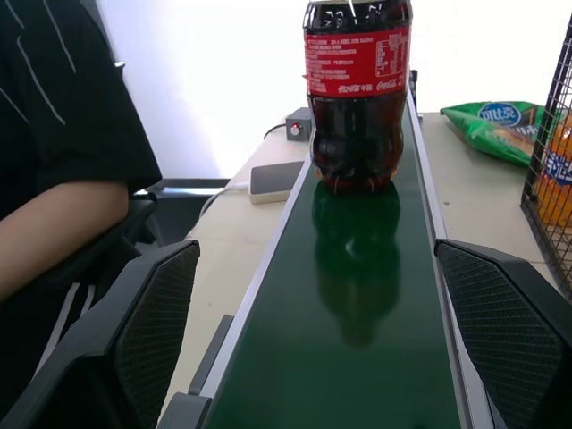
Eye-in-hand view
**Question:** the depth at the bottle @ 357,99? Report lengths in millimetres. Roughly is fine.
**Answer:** 205

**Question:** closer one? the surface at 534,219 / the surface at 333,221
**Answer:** surface at 333,221

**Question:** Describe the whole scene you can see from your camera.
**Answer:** Between your two dark gripper fingers, a green conveyor-like surface runs away from you, with a Coca-Cola bottle standing on it. A pale table lies on both sides, holding a white phone-like device on the left and a green snack bag and a black wire basket on the right. A person in dark clothes is partly visible at the left edge.

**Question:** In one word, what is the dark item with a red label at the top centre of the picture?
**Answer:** Bottle

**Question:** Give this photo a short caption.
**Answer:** Cola bottle on a green conveyor belt

